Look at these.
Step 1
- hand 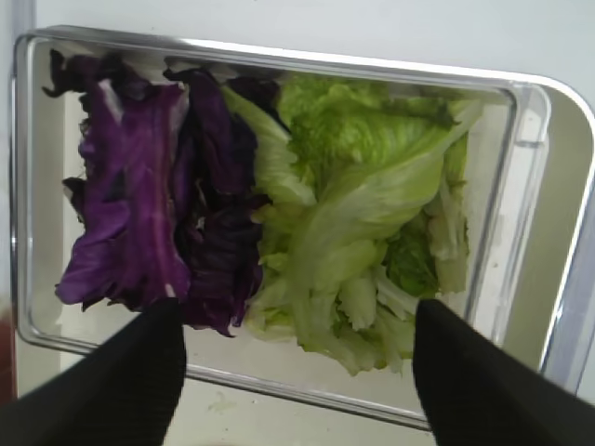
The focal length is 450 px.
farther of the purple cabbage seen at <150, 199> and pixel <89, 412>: the purple cabbage seen at <150, 199>
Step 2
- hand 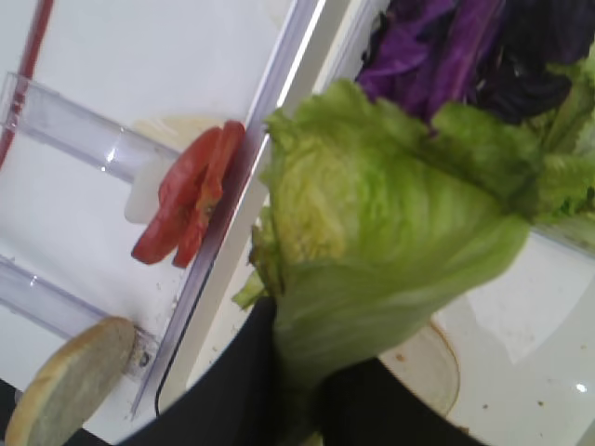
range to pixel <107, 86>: 30.0 centimetres
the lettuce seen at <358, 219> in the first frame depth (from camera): 17.2 centimetres
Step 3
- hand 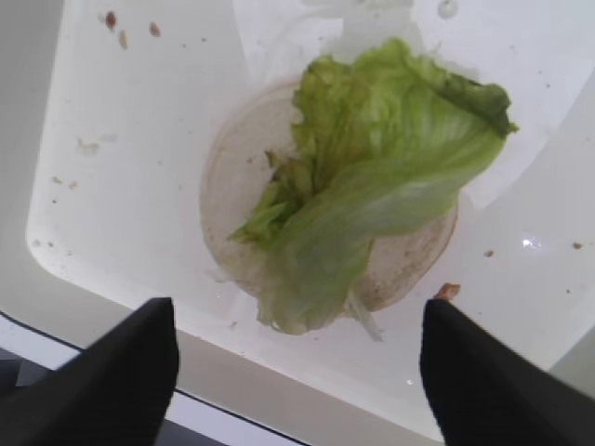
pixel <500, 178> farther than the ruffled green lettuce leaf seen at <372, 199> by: 3.1 centimetres
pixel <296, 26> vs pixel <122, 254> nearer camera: pixel <296, 26>
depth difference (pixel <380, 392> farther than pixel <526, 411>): 14.9 centimetres
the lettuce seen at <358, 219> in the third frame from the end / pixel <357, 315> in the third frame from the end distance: 4.6 centimetres
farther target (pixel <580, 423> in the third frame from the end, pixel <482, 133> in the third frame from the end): pixel <482, 133> in the third frame from the end
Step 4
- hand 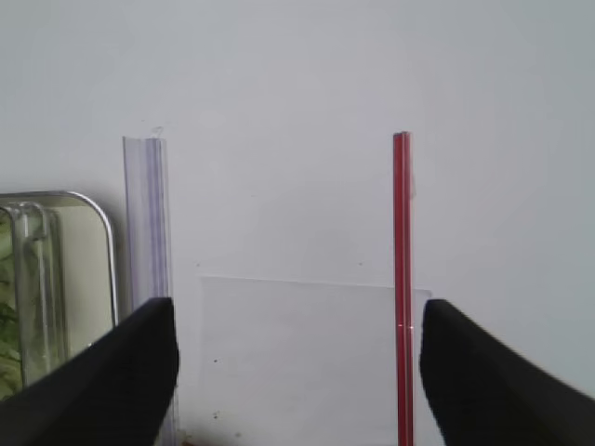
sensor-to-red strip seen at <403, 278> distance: 30.5 centimetres
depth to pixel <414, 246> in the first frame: 18.9 centimetres
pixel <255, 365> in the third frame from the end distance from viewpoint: 8.4 centimetres
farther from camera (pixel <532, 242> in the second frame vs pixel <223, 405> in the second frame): pixel <532, 242> in the second frame
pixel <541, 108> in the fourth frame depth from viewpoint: 29.3 centimetres
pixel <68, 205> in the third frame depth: 19.4 centimetres
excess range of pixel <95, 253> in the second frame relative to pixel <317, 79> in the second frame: 4.9 centimetres
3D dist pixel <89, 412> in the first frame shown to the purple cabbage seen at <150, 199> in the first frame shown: 13.4 centimetres
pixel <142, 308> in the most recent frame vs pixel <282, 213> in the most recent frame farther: pixel <282, 213> in the most recent frame
